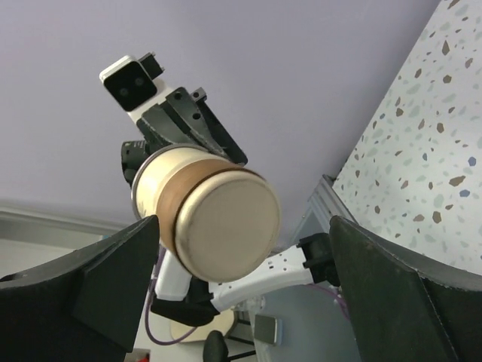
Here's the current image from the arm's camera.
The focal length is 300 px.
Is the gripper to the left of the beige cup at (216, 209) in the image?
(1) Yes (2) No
(2)
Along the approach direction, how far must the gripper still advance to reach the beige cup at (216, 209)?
0.2 in.
